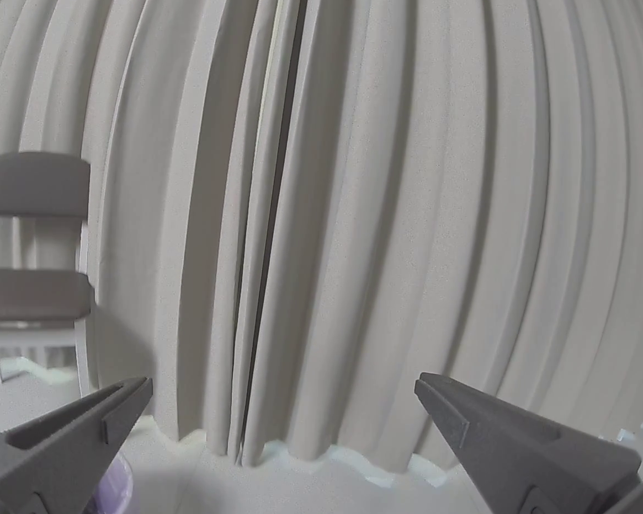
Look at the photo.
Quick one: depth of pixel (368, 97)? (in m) 0.598
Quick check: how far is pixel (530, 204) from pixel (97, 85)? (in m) 1.274
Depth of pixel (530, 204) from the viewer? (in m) 0.615
